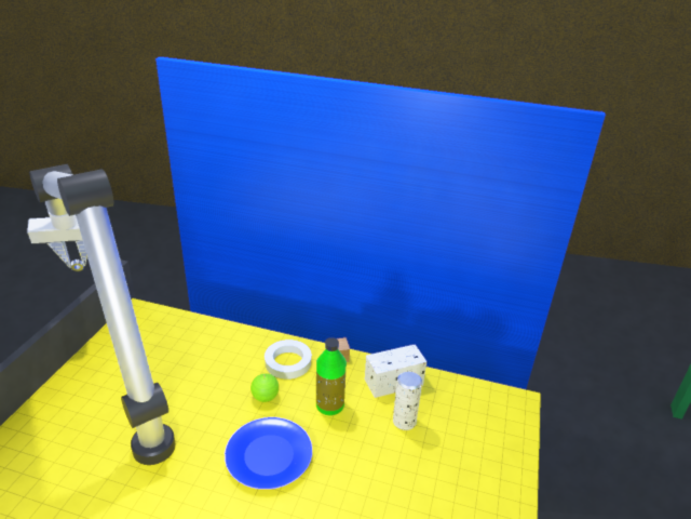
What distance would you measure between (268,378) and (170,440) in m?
0.246

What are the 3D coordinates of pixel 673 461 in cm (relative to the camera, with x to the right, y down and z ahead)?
(131.7, 80.9, 233.1)

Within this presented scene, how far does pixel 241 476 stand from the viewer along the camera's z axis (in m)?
1.161

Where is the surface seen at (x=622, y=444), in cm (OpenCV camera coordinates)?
(114.1, 76.3, 239.0)

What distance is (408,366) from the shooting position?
135.0 cm

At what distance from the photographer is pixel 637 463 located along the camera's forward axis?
2.315 meters

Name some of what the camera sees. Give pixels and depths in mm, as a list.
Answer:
- plate (268, 453): 1220 mm
- can (407, 400): 1236 mm
- box (391, 367): 1344 mm

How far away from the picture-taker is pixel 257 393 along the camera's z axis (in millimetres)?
1312

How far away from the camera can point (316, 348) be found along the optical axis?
150.5cm

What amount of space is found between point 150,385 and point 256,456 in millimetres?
269

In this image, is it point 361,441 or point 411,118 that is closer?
point 361,441

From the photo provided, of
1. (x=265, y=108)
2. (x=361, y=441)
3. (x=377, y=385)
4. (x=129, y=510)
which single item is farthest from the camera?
(x=265, y=108)

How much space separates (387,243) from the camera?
1.669m

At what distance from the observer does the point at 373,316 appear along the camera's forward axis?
182.2cm

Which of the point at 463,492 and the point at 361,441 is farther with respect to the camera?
the point at 361,441

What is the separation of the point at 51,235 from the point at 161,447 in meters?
0.529

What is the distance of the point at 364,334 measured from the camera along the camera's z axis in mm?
1872

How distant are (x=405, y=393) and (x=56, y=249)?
33.87 inches
